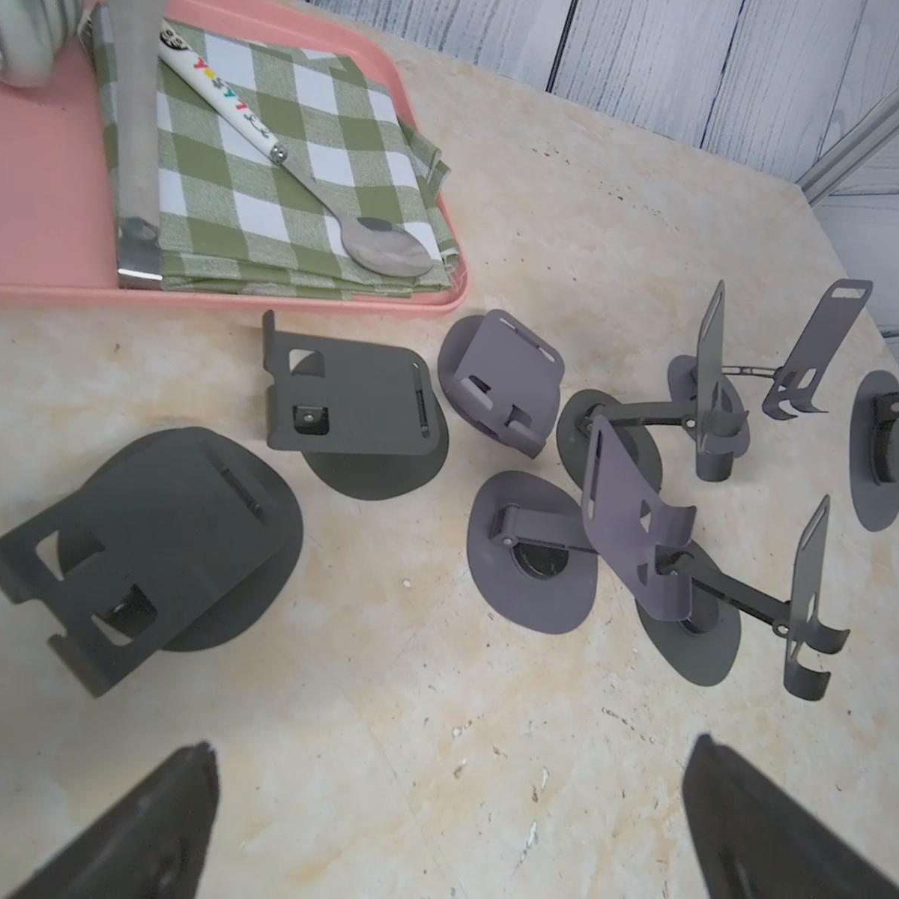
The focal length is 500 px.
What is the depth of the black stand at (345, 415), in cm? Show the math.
True span ≈ 6.8 cm
Endpoints: (327, 484), (366, 343)
Span in the image = √((366 - 327)² + (484 - 343)²) = 146 px
Distance = focal length × true span / span in the image = 500 × 6.8 / 146 = 23.3 cm
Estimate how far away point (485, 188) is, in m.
0.37
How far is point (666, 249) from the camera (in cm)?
45.9
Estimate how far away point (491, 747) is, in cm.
22.2
